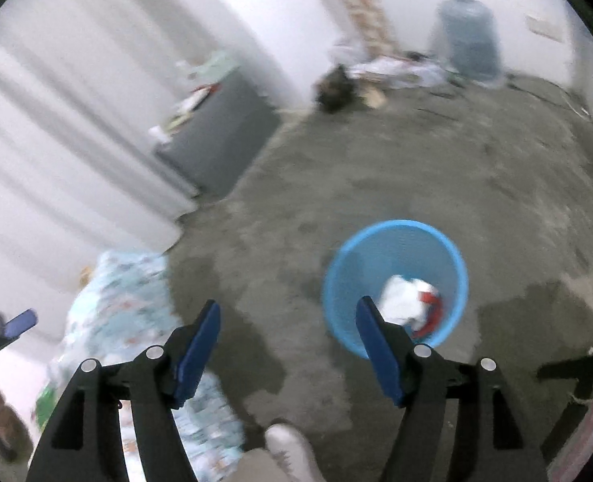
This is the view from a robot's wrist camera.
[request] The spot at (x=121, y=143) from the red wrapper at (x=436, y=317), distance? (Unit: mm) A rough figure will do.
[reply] Roughly 1400 mm
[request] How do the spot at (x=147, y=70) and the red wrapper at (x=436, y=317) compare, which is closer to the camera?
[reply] The red wrapper at (x=436, y=317)
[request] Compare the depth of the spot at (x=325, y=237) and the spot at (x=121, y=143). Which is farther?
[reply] The spot at (x=121, y=143)
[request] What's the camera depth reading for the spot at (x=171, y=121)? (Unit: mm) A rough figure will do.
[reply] Roughly 1044 mm
